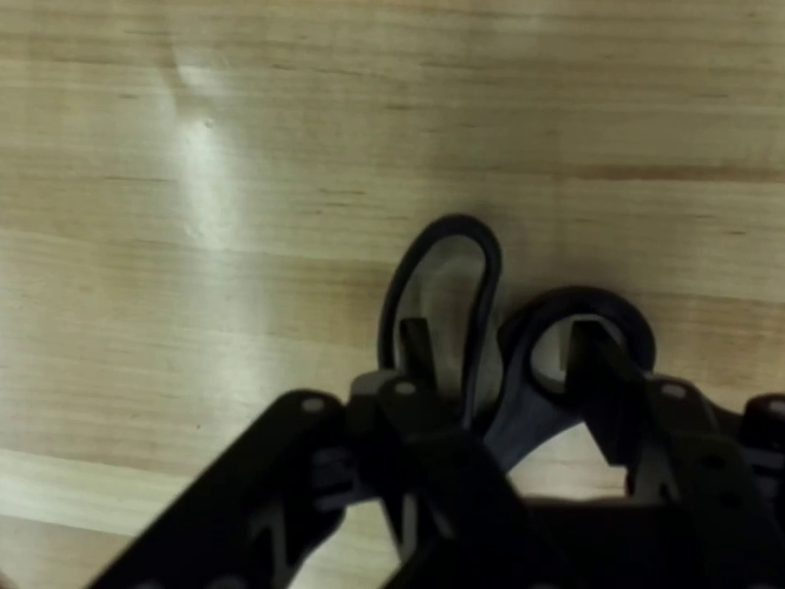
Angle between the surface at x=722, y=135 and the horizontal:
0°
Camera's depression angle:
75°
